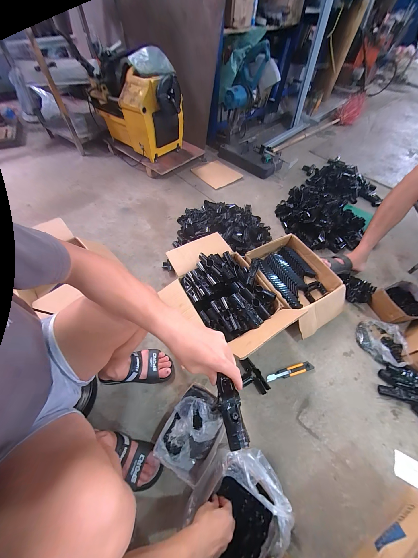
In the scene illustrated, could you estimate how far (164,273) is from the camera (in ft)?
3.10

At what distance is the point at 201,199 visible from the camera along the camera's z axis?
1205mm

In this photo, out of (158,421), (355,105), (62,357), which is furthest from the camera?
(355,105)

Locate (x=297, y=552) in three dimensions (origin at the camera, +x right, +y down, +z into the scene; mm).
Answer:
(229, 709, 507)

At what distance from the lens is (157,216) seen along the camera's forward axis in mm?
1158

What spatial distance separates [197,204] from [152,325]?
3.267ft

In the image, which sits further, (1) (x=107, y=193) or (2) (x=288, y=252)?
(1) (x=107, y=193)

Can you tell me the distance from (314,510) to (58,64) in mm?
2526

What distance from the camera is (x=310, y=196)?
1232 mm

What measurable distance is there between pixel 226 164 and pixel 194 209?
2.040 ft

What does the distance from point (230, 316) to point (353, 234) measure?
0.94m

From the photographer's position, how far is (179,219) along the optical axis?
1.10 m

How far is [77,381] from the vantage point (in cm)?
48.7

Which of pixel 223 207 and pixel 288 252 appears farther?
pixel 223 207

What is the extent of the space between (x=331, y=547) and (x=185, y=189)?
1573 mm

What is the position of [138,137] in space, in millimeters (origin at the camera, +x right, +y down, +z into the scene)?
(-435, -867, 1203)

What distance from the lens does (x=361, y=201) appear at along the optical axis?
1322 millimetres

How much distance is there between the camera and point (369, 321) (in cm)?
84.6

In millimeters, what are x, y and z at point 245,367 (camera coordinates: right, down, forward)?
(136, 328, 724)

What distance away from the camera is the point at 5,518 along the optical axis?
9.67 inches

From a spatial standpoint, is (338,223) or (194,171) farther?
(194,171)

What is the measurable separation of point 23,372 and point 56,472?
0.17 m

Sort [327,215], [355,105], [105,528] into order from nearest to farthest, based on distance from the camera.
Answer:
1. [105,528]
2. [327,215]
3. [355,105]
